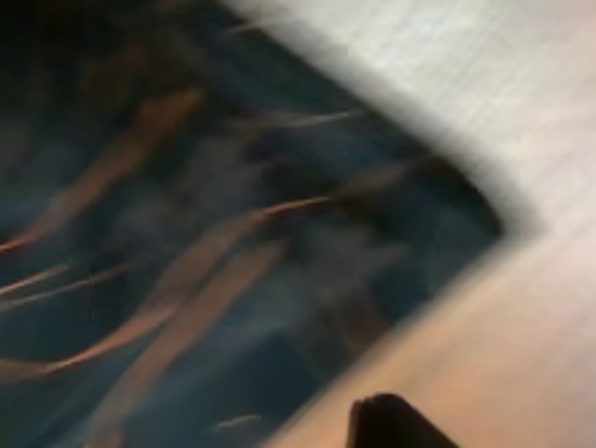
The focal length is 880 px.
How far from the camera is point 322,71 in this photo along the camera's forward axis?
5.79 inches

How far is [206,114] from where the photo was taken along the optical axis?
14.3 cm

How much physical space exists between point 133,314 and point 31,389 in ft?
0.090

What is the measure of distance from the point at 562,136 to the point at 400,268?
0.040 meters

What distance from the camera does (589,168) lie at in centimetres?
18.1

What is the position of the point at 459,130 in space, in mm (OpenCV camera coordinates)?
(29, -17, 165)

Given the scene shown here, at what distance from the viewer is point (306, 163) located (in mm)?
156

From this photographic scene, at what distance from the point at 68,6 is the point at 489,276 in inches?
4.29

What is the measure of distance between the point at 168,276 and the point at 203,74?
42mm

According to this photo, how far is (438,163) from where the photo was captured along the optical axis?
0.549 feet

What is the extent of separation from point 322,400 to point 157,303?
5.5 centimetres

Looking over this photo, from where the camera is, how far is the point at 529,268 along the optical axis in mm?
196

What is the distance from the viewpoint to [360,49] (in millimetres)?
147

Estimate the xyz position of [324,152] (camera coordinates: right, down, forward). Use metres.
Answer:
(0.004, -0.013, 0.156)

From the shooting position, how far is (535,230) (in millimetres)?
188

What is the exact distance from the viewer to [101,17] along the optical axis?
128mm

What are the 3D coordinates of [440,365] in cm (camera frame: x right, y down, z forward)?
(3.1, 3.1, 20.9)

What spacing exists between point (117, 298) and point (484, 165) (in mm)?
73
